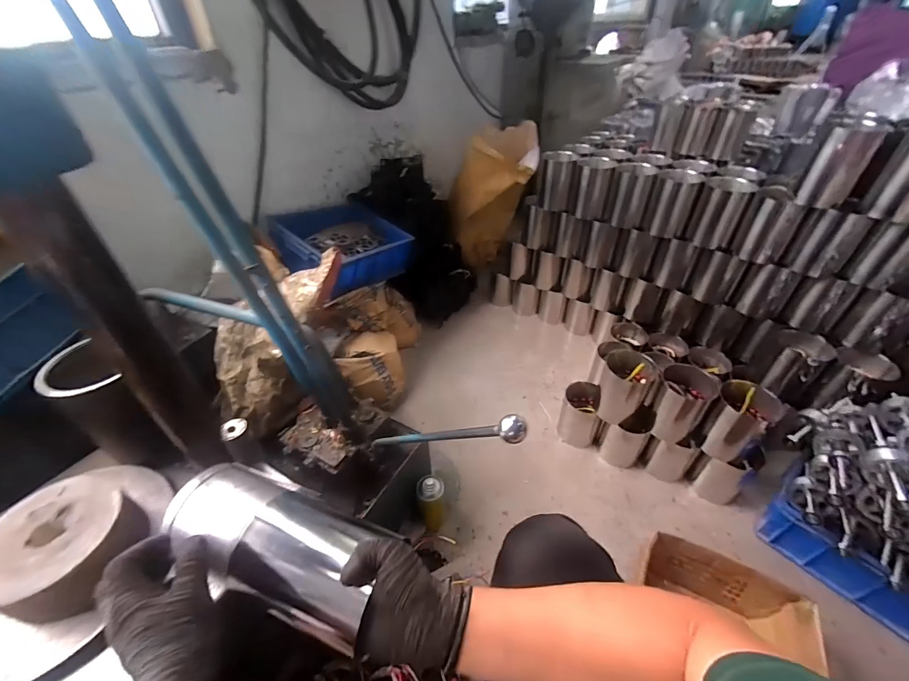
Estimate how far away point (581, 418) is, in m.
1.08
